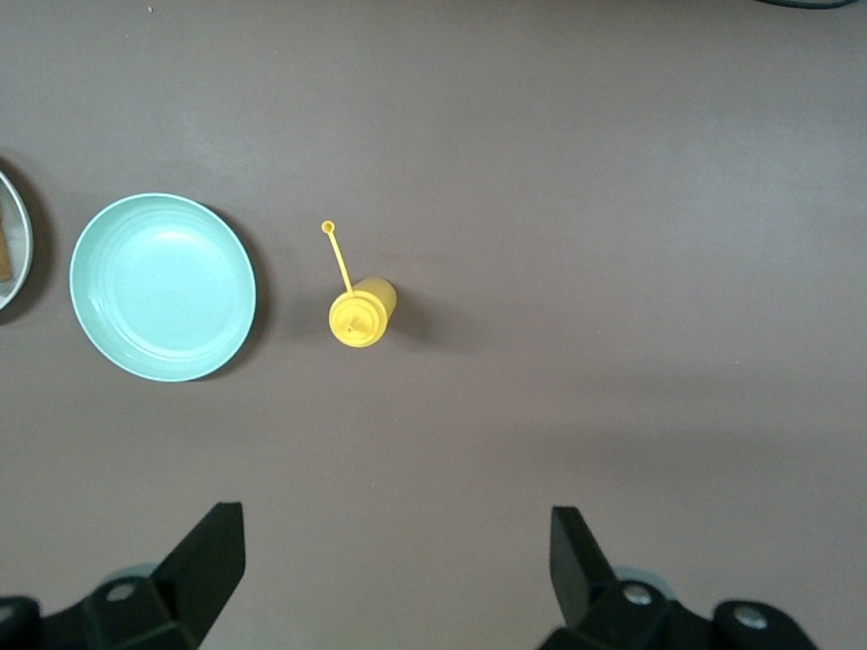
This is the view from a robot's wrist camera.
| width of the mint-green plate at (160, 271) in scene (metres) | 0.195 |
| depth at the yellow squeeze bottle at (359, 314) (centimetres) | 42.5 |
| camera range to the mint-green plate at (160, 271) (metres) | 0.566 |
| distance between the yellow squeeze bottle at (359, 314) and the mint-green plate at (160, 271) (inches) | 11.1 |
